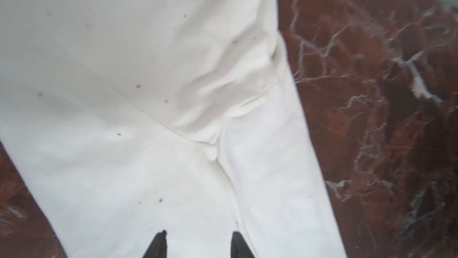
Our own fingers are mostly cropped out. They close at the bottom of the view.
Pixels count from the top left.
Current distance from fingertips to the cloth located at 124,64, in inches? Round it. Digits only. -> 5
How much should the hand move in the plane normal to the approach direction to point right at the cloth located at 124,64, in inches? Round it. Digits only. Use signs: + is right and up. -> (-2, 2)
